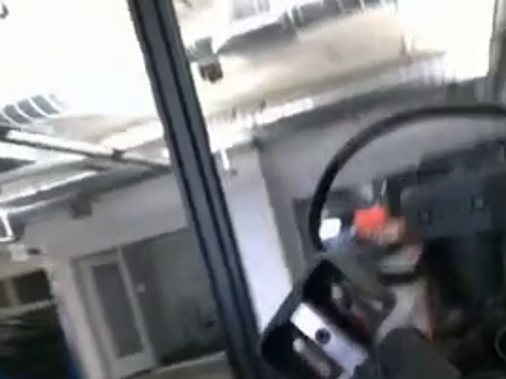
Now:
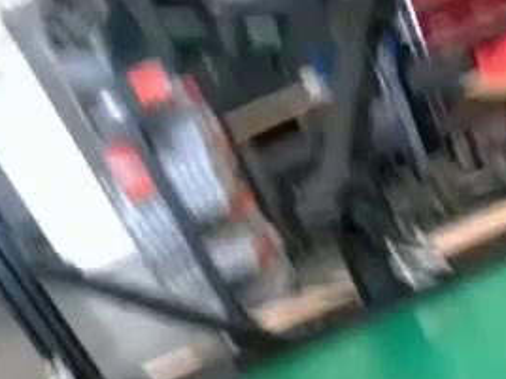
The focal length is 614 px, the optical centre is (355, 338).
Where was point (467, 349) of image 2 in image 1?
out of view
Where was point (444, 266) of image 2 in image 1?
out of view
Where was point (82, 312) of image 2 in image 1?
out of view
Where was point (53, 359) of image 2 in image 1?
out of view
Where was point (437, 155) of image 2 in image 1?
out of view
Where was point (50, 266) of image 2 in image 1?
out of view
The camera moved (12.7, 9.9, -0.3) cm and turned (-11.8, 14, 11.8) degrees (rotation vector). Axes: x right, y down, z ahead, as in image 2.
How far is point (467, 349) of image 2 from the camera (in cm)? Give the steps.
In image 1: out of view, so can't triangulate
Estimated depth ≈ 54.7 cm
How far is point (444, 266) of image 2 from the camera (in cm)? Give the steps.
In image 1: out of view, so can't triangulate
Estimated depth ≈ 70.2 cm
